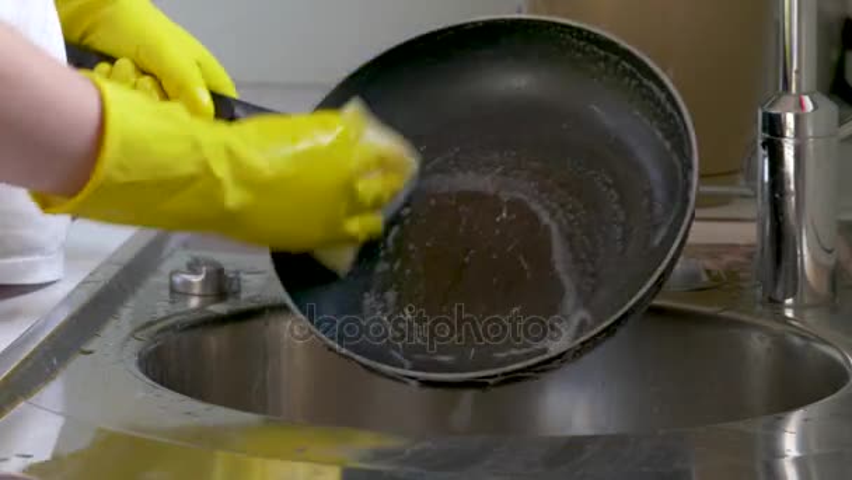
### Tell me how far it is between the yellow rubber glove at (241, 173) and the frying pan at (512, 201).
0.19m

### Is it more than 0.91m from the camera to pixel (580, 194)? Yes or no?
yes

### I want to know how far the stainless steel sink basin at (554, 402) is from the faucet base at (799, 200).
0.22m

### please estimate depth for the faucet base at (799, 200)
1.33m

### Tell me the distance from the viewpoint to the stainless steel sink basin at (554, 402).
1.41m

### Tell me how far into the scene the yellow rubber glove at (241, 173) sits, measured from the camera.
1.19m

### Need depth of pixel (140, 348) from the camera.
1.28m

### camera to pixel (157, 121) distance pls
1.14m

